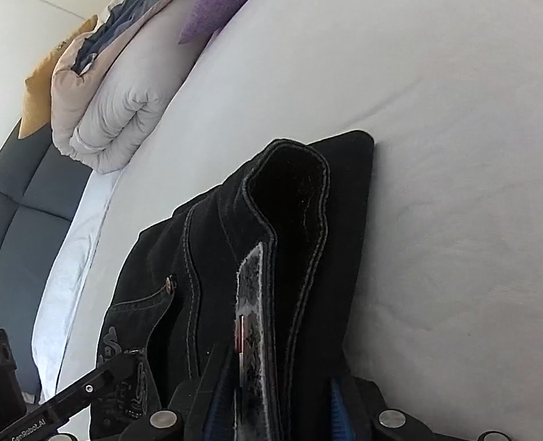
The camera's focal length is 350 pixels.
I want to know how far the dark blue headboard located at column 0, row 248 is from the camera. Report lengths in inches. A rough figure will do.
54 in
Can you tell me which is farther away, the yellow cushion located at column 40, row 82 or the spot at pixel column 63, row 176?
The spot at pixel column 63, row 176
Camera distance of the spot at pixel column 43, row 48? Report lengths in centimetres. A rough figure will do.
199 cm
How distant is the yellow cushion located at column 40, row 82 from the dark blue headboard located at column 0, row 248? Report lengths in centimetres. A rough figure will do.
93 cm
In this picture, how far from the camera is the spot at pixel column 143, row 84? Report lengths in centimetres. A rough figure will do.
89 cm
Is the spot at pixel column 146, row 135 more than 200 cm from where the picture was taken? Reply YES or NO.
NO
